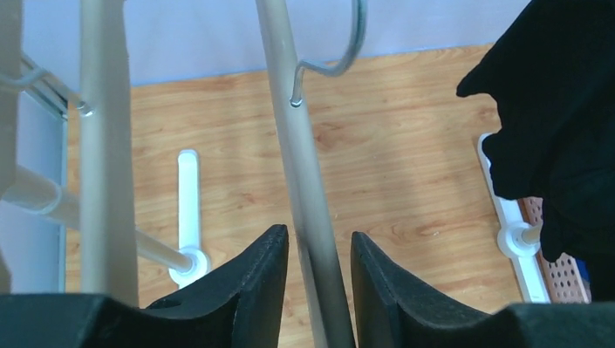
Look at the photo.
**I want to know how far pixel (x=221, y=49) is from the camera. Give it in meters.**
0.63

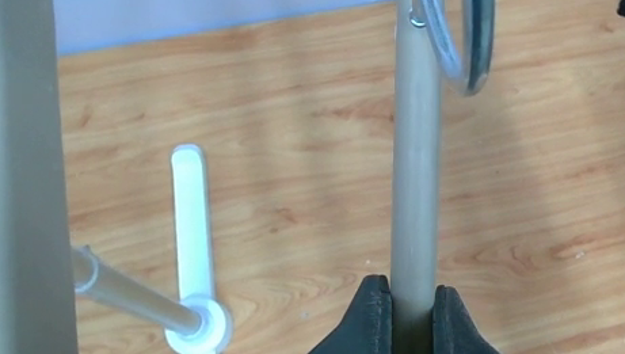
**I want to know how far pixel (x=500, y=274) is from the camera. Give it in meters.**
0.58

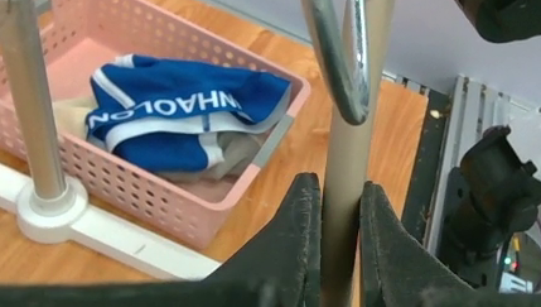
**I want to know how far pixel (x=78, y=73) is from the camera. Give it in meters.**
0.65

